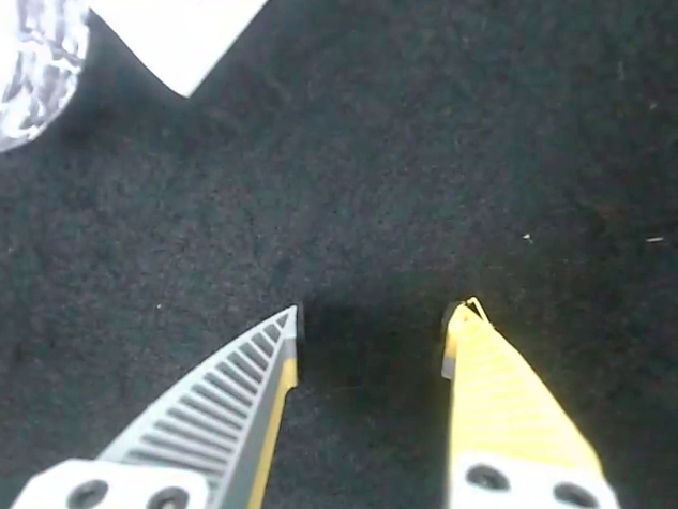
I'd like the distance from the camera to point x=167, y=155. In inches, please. About 6.0 inches.
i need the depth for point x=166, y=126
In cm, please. About 15.1 centimetres.
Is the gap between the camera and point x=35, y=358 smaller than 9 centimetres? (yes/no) No.
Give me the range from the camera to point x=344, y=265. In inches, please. About 6.1 inches.
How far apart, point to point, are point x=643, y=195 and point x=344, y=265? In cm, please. About 9.0 centimetres.
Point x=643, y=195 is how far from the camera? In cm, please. About 14.1 centimetres.
